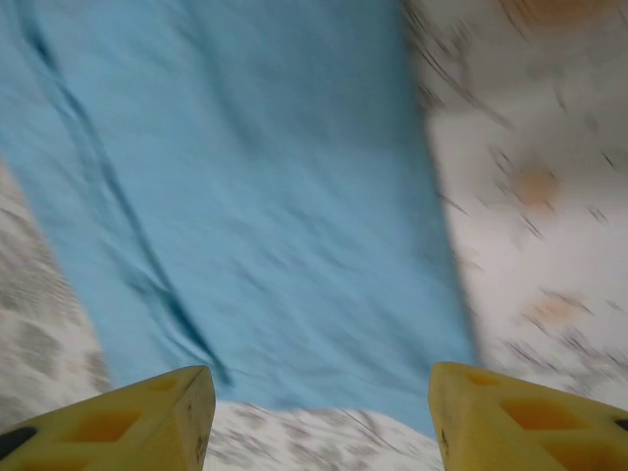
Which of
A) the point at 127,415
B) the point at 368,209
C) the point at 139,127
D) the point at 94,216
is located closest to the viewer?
the point at 127,415

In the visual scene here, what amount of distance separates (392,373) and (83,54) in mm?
216

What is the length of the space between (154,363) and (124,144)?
14.8 centimetres

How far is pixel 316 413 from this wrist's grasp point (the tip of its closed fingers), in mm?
134

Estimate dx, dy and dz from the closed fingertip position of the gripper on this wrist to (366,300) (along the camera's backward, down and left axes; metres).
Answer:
(-0.078, -0.006, -0.021)

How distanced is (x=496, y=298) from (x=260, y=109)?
12.1cm

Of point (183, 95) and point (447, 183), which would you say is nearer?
point (447, 183)

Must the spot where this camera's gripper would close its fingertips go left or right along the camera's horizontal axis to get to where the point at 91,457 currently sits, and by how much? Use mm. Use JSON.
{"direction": "left", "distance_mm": 35}

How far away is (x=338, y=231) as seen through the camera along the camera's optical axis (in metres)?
0.165

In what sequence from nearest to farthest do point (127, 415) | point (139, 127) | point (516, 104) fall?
point (127, 415) < point (516, 104) < point (139, 127)

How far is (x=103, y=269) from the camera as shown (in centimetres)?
24.4

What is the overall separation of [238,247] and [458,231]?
0.340ft

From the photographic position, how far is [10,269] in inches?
11.57

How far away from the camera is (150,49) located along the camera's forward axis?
0.558 feet

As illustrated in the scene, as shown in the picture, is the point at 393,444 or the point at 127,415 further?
the point at 393,444

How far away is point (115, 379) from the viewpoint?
28.9 cm

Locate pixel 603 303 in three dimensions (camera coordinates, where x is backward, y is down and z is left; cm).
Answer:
(-13.2, 2.4, -10.0)

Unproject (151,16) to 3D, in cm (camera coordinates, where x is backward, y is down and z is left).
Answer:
(-16.4, -9.5, 7.1)

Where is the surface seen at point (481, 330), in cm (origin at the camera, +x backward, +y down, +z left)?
(-15.5, 3.9, -6.7)

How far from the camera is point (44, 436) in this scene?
0.061 meters

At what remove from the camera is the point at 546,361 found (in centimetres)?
14.8

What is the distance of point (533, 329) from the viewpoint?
0.478 feet

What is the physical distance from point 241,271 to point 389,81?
0.114m

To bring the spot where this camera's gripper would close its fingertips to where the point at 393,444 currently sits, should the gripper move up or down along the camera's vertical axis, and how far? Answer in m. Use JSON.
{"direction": "down", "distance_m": 0.073}

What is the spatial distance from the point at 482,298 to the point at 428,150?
2.43 inches

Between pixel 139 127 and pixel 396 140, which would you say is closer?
pixel 396 140

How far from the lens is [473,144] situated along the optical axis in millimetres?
131
